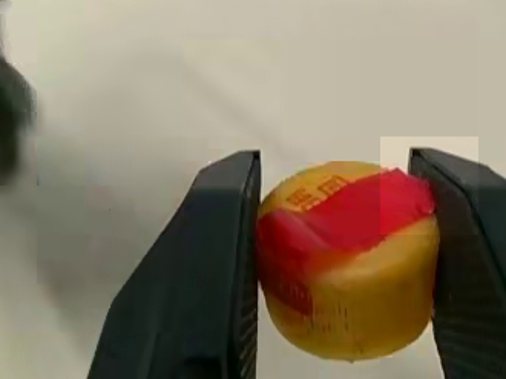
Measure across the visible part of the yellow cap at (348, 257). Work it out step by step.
True size ≈ 2.8 cm
Edge pixels: (348, 161), (348, 359)
Size in pixels = 359 - 161 = 198 px
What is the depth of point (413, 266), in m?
0.078
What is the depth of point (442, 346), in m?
0.081
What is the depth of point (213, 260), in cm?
6.7
